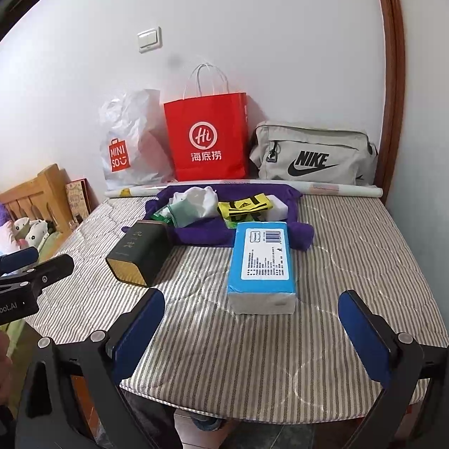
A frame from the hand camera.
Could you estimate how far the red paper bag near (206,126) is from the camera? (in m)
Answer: 0.563 m.
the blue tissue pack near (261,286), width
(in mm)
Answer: 87 mm.
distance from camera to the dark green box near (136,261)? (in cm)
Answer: 31.6 cm.
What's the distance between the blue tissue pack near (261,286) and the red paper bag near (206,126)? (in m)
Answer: 0.486 m.
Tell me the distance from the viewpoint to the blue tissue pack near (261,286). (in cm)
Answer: 27.3 cm.
